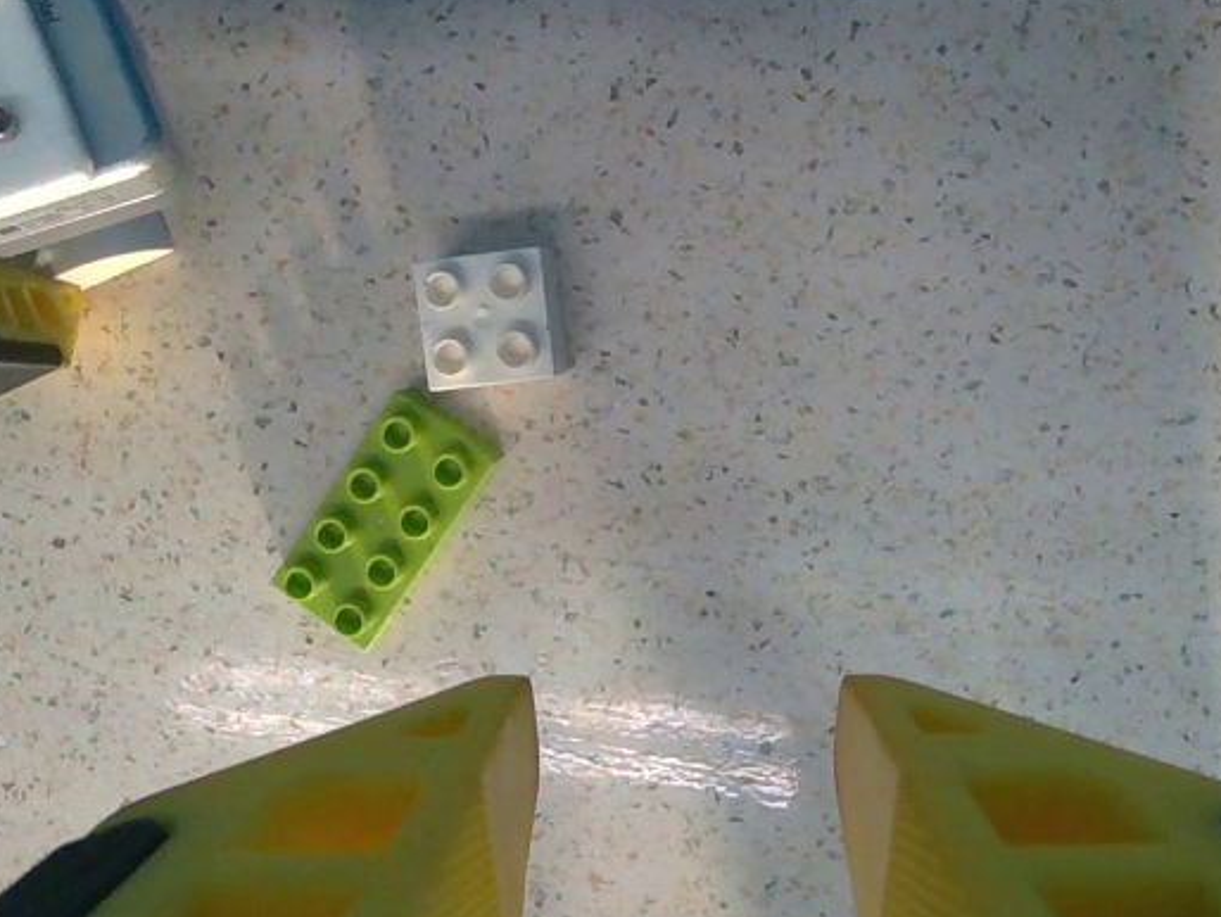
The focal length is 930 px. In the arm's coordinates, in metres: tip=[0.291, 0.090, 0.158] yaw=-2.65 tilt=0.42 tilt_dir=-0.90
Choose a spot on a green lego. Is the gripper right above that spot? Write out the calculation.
Green lego: pixel (386, 519)
Spot straight below the gripper: (725, 483)
Offset right in the image ≈ -0.087 m
Offset up in the image ≈ -0.009 m
Image right, in the arm's axes = (cos(yaw), sin(yaw)) = (cos(-2.65), sin(-2.65)) = (-0.882, -0.472)
Image up, in the arm's axes = (-sin(yaw), cos(yaw)) = (0.472, -0.882)
Move = offset right * image right + offset up * image up = -0.087 * (-0.882, -0.472) + (-0.009) * (0.472, -0.882) = (0.072, 0.049) m
Target = tip + move = (0.291, 0.090) + (0.072, 0.049) = (0.363, 0.139) m
Distance to move = sqrt(0.072^2 + 0.049^2) = 0.087 m
Lined up (within 0.02 m)? 0.087 >= 0.02, so no
